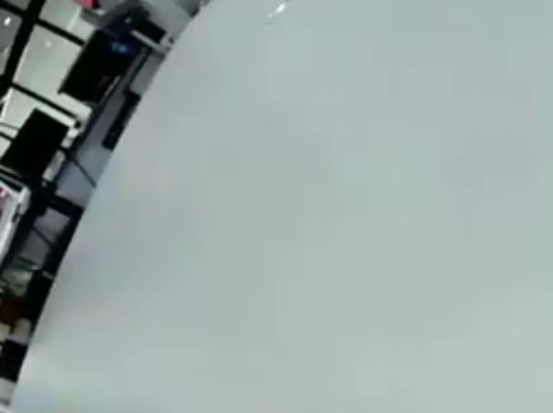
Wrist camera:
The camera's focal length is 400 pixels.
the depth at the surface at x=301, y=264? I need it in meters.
0.165 meters

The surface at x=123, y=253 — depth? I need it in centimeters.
35.1 centimeters

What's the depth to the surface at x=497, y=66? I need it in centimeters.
14.2 centimeters

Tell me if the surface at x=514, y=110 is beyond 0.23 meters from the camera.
no

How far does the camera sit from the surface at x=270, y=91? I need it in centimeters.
29.7 centimeters

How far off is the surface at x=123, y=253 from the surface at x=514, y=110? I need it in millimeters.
331 millimeters

